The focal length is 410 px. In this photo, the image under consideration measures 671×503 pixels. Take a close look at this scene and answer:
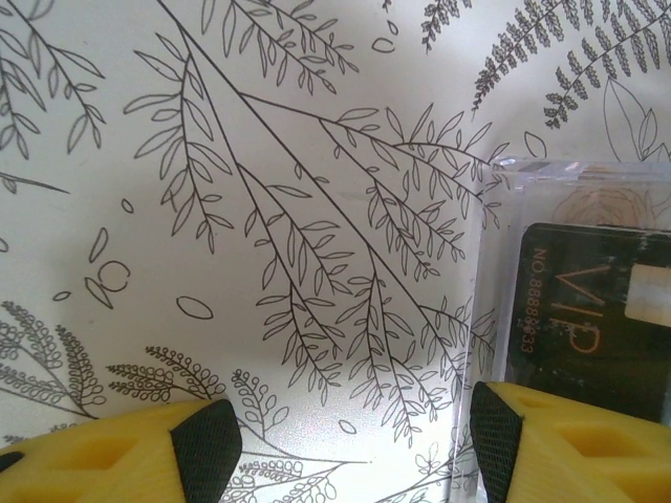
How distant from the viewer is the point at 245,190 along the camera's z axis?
0.276 ft

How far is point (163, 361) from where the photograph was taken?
8.5 centimetres

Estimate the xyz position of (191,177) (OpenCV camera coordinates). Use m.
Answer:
(-0.029, -0.015, 0.081)

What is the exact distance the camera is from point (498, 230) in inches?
4.07

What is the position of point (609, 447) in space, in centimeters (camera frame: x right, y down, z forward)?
(4.6, 3.3, 6.8)

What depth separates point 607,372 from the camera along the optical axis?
85 mm

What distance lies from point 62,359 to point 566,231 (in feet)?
0.363

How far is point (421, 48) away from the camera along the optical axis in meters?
0.090

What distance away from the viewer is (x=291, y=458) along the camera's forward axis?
97 mm

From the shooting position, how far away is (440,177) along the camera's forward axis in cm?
9.6

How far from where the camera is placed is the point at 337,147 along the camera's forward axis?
88 mm

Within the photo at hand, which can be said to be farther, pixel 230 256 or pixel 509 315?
pixel 509 315

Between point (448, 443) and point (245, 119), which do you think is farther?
point (448, 443)

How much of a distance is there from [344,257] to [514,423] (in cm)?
4.7

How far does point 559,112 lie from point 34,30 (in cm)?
11.3

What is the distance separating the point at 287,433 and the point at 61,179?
72 mm
